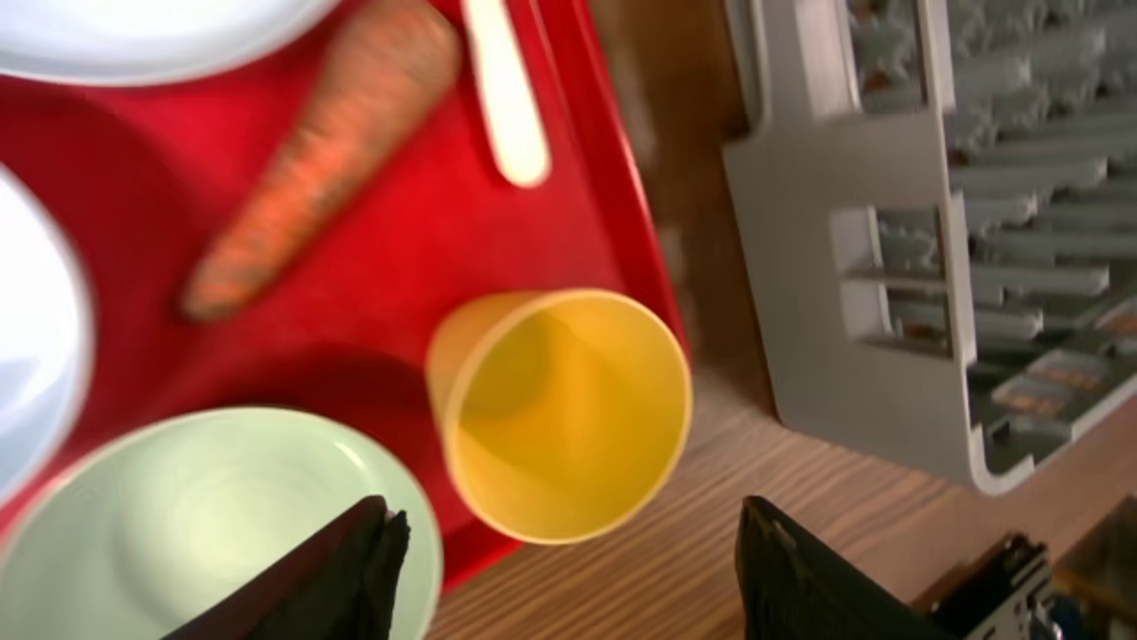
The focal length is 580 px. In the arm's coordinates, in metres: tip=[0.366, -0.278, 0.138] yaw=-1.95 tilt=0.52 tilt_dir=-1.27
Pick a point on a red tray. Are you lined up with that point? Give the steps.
Red tray: at (139, 160)
Spot straight below the gripper: (443, 388)
Error right in the image ≈ -0.086 m
Error up in the image ≈ 0.072 m
Image right, in the arm's axes = (cos(yaw), sin(yaw)) = (cos(-1.95), sin(-1.95)) = (-0.370, -0.929)
Image up, in the arm's axes = (-sin(yaw), cos(yaw)) = (0.929, -0.370)
Move = error right × image right + error up × image up = -0.086 × (-0.370, -0.929) + 0.072 × (0.929, -0.370) = (0.099, 0.053) m
Target = tip + move = (0.366, -0.278) + (0.099, 0.053) = (0.465, -0.225) m
Distance to move = √(0.099² + 0.053²) = 0.112 m
Lined up (within 0.02 m)? 0.112 ≥ 0.02, so no
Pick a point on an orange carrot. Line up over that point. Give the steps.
Orange carrot: at (388, 77)
Spot straight below the gripper: (443, 388)
Error right in the image ≈ -0.012 m
Error up in the image ≈ 0.098 m
Image right, in the arm's axes = (cos(yaw), sin(yaw)) = (cos(-1.95), sin(-1.95)) = (-0.370, -0.929)
Image up, in the arm's axes = (-sin(yaw), cos(yaw)) = (0.929, -0.370)
Move = error right × image right + error up × image up = -0.012 × (-0.370, -0.929) + 0.098 × (0.929, -0.370) = (0.095, -0.025) m
Target = tip + move = (0.366, -0.278) + (0.095, -0.025) = (0.461, -0.303) m
Distance to move = √(0.095² + (-0.025)²) = 0.098 m
Lined up already (within 0.02 m)? 0.098 ≥ 0.02, so no
